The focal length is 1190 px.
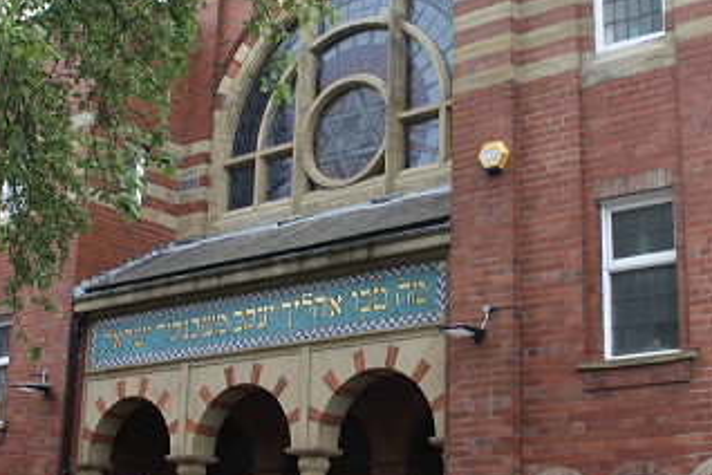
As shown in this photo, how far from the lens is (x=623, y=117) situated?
11646 millimetres

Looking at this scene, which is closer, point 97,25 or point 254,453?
point 97,25

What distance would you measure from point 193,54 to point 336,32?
281 centimetres

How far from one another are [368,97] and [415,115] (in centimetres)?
122

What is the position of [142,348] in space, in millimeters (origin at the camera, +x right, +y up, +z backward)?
(-2779, -1450, -15763)

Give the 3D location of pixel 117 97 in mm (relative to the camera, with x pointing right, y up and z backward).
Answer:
(-2449, 1440, -12562)

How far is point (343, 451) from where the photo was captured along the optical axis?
1537 centimetres

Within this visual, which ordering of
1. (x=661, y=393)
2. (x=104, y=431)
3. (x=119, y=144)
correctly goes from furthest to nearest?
(x=104, y=431) > (x=119, y=144) > (x=661, y=393)

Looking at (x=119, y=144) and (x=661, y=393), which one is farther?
(x=119, y=144)

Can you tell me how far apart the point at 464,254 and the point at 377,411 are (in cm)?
347

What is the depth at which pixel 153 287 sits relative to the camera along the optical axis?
15451mm

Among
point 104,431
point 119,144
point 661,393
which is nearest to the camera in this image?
point 661,393

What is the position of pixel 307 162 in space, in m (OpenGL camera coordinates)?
(-0.67, 1.05, -16.86)

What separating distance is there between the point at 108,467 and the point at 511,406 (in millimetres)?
6766

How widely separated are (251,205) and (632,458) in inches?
331

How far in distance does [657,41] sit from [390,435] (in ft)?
19.4

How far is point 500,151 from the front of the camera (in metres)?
12.0

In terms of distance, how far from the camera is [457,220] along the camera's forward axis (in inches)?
485

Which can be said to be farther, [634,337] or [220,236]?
[220,236]

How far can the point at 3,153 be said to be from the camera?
41.7ft

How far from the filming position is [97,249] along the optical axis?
682 inches

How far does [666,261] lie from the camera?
11.1 meters

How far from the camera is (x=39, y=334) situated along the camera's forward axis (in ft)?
56.5
